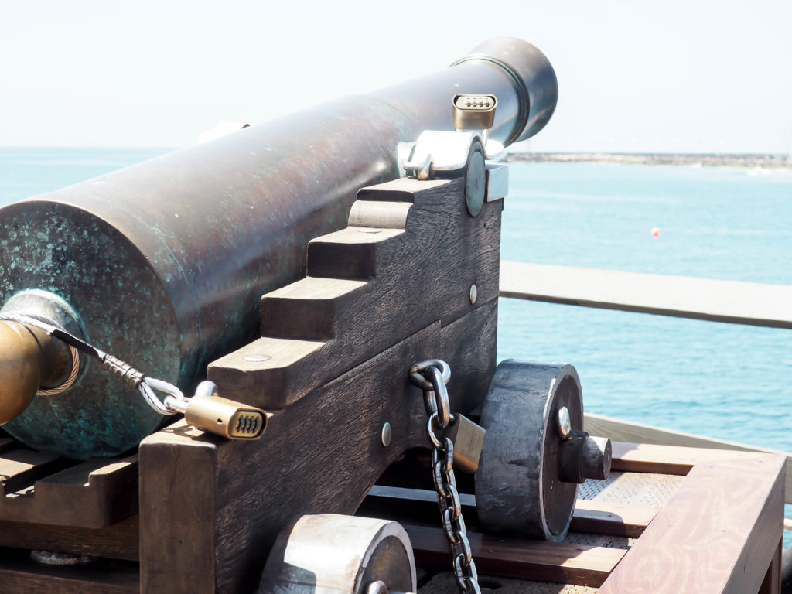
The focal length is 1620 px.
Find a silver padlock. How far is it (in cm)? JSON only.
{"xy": [465, 442], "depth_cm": 214.2}
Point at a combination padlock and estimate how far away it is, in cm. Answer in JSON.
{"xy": [220, 414], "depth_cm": 168.0}
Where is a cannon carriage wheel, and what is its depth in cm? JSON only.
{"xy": [527, 450], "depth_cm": 228.2}
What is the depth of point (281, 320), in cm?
190.3
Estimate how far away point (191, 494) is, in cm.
171.4
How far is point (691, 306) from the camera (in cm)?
310.8
